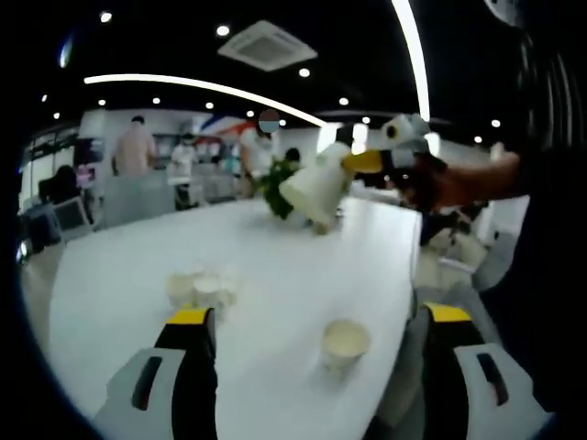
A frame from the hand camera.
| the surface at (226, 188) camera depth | 2695 mm |
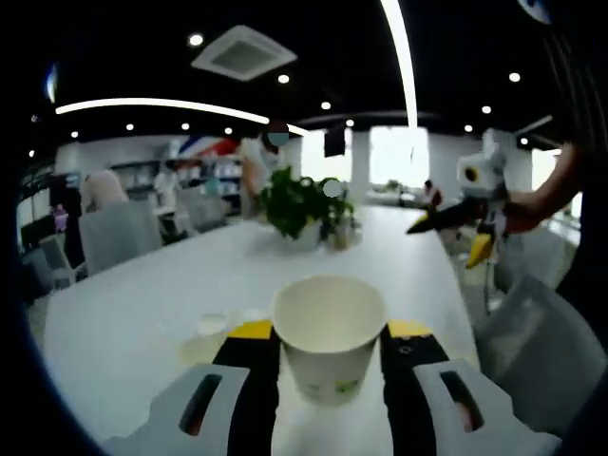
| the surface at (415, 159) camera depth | 4633 mm |
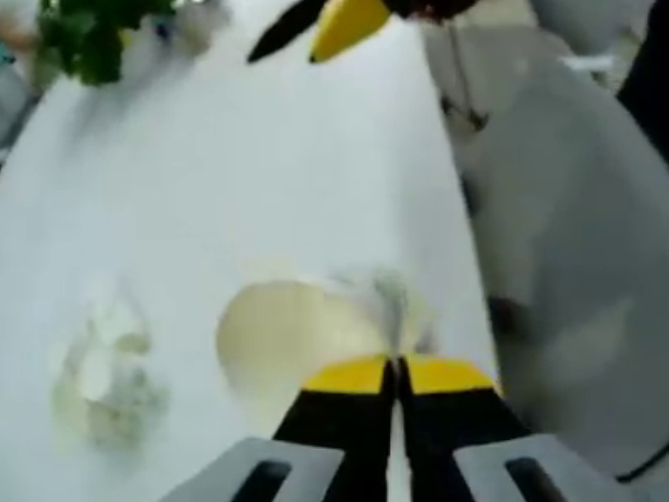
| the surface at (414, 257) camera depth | 322 mm |
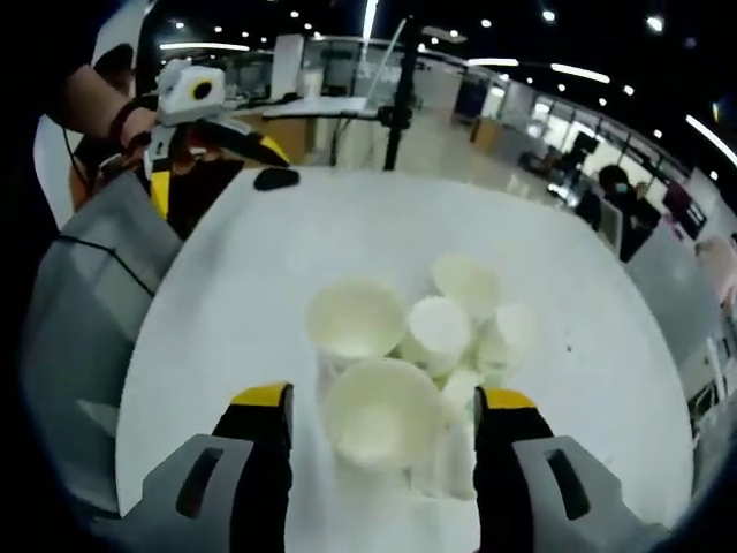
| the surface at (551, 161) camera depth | 3782 mm |
